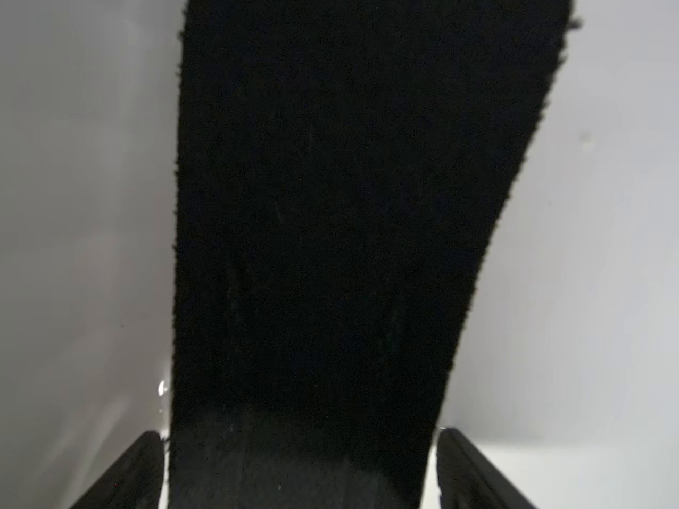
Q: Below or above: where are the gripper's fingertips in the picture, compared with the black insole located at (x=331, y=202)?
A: below
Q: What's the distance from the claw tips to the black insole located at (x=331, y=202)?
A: 0.061 m
